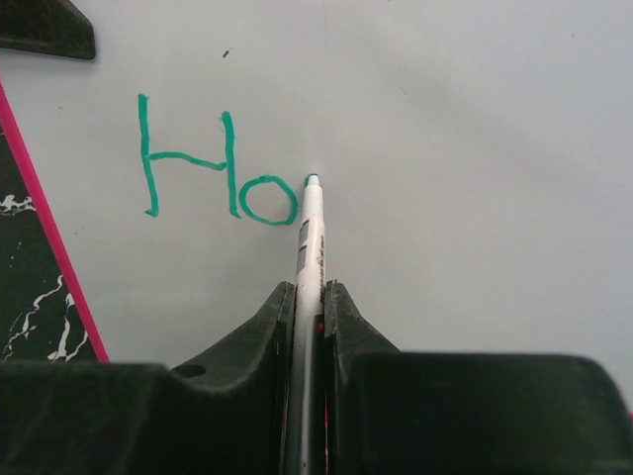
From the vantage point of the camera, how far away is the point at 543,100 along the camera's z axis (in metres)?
0.171

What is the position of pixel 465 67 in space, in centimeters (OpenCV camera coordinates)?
(5.7, -6.5, 16.3)

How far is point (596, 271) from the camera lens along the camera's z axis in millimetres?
230

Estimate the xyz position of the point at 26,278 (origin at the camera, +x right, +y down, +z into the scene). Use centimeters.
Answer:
(-23.2, 3.3, 34.8)

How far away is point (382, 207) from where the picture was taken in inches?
7.98

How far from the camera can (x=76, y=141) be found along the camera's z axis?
0.180 meters

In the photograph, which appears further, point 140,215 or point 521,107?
point 140,215

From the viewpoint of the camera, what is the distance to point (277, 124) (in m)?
0.177

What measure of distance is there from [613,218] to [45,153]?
266 mm

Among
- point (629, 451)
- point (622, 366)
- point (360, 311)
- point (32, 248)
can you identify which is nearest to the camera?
point (629, 451)

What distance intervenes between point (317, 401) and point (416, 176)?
12.1 cm

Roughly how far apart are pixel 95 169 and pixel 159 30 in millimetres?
69

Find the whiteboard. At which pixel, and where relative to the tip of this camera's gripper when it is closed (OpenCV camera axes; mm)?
[526, 139], offset (93, -62, 32)

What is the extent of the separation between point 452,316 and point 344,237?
87mm

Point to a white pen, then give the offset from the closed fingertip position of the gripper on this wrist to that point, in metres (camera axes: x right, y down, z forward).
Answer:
(312,233), offset (0.001, -0.021, 0.008)

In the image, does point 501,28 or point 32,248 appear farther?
point 32,248

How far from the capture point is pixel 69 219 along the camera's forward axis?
0.203m

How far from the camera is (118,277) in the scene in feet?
0.743

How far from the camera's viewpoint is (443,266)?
22.6 cm
